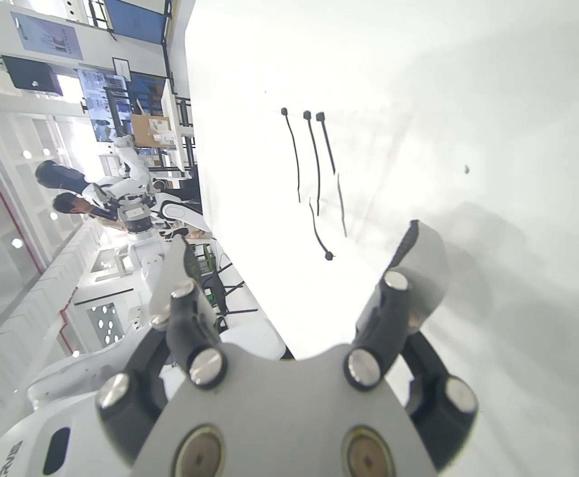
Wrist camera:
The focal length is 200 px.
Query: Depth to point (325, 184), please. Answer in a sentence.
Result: In camera coordinates, point (325, 184) has a depth of 19.0 cm.
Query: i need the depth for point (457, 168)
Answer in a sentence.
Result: Along the camera's viewing axis, point (457, 168) is 10.0 cm out.
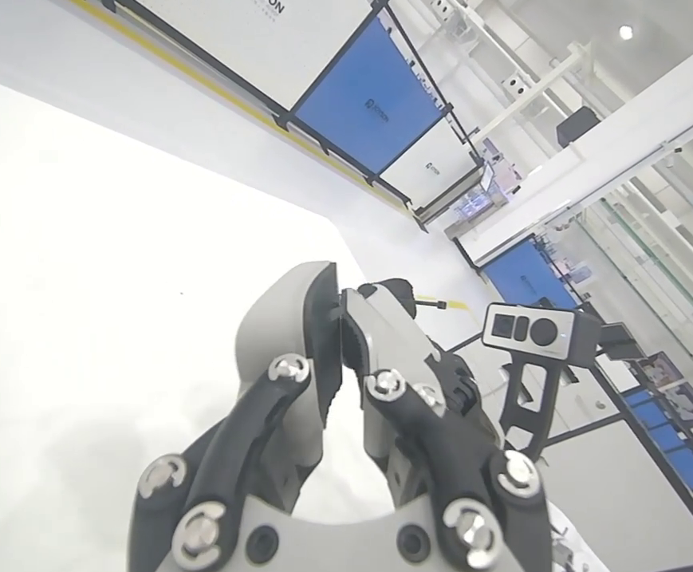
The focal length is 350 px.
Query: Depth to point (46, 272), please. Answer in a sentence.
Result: In camera coordinates, point (46, 272) has a depth of 25.2 cm.
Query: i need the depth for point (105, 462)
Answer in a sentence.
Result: Along the camera's viewing axis, point (105, 462) is 22.6 cm out.
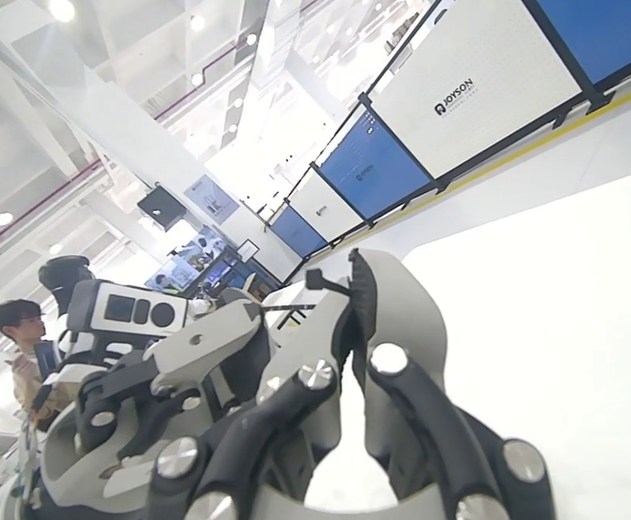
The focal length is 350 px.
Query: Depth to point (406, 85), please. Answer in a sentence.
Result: In camera coordinates, point (406, 85) has a depth of 267.9 cm.
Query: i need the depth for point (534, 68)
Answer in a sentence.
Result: Along the camera's viewing axis, point (534, 68) is 200.5 cm out.
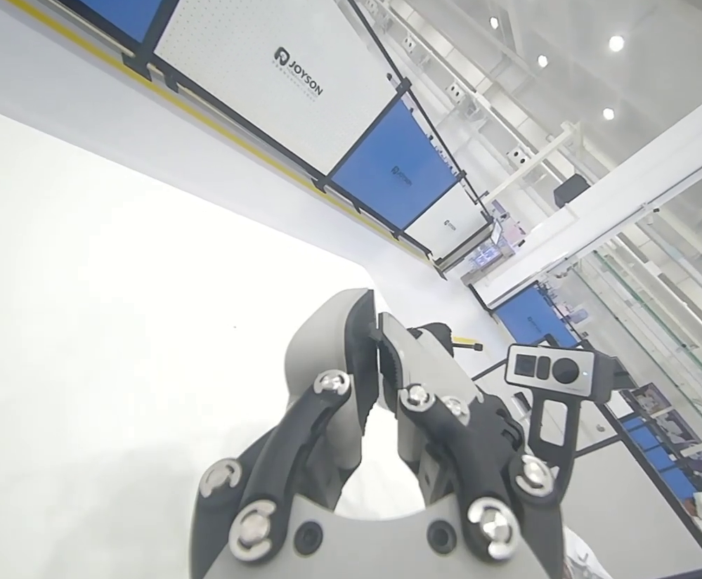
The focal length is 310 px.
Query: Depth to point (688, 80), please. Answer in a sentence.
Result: In camera coordinates, point (688, 80) has a depth of 255.2 cm.
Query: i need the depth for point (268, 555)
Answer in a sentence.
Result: Along the camera's viewing axis, point (268, 555) is 5.7 cm out.
